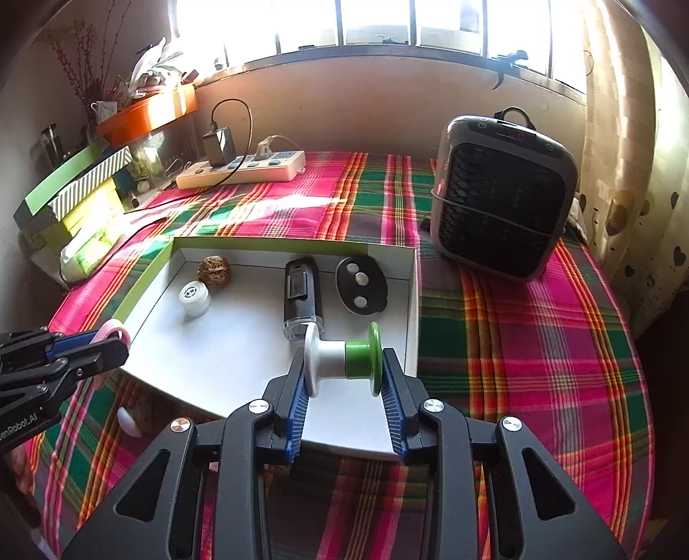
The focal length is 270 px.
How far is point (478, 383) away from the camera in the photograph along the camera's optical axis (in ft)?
0.505

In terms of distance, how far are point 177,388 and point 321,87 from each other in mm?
554

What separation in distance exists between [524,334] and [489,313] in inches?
1.42

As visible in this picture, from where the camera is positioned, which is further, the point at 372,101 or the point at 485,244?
the point at 372,101

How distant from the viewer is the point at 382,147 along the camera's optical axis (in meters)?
0.484

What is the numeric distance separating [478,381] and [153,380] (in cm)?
24.4

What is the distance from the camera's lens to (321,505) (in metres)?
0.112

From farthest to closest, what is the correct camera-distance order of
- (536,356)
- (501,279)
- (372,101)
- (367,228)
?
(372,101), (367,228), (501,279), (536,356)

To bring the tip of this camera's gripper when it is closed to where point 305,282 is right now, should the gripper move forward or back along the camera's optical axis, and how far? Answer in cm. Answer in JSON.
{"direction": "forward", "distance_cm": 6.5}

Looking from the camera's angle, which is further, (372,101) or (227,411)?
(372,101)

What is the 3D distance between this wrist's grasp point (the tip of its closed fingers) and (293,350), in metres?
0.063

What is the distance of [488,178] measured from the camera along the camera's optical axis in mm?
160

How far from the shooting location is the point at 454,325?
18.8cm

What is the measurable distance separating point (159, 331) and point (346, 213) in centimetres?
23.3

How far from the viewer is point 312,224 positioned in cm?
28.6

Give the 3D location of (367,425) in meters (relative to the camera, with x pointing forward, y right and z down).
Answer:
(0.143, 0.015, 0.081)

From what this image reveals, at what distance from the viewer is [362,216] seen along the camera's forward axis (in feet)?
0.952

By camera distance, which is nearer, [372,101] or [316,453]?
[316,453]

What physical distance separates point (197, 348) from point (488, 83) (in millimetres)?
591

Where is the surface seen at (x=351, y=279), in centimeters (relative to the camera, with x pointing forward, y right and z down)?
(19.4, 0.7, -0.7)

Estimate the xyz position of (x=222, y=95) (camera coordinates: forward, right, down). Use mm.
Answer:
(454, -283, -457)

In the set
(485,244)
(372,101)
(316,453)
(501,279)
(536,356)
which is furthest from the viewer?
(372,101)

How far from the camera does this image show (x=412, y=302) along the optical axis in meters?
0.179

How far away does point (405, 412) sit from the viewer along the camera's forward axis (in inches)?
2.97

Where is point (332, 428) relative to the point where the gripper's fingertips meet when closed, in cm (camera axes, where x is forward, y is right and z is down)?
(1.4, -0.7, 4.7)

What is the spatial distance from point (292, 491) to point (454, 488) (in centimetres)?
11.5

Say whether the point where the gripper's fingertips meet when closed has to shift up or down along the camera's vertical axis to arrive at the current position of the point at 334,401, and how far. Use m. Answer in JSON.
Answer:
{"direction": "down", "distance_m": 0.034}
